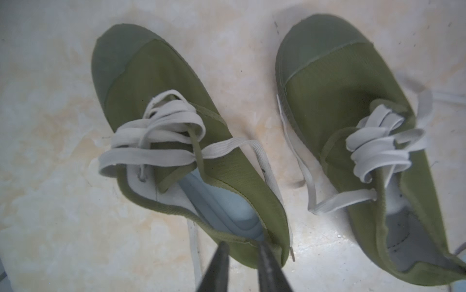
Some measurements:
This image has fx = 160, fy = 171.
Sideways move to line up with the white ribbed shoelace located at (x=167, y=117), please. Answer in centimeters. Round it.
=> 5 centimeters to the left.
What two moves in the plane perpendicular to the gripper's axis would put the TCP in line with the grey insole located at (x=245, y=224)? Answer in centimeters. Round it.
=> In the gripper frame, pointing the fingers straight at the grey insole located at (x=245, y=224) calls for a shift of 1 centimeter to the right and 4 centimeters down.
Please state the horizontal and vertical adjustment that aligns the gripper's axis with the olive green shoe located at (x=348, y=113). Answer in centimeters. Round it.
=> It's 10 centimeters to the right and 5 centimeters up in the gripper's frame.
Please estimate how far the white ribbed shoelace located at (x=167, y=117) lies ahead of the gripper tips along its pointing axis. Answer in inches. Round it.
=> Around 2 inches to go.
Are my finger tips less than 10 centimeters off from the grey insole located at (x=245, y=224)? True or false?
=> true
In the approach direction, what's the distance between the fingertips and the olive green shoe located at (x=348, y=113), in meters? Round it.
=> 0.08 meters ahead.
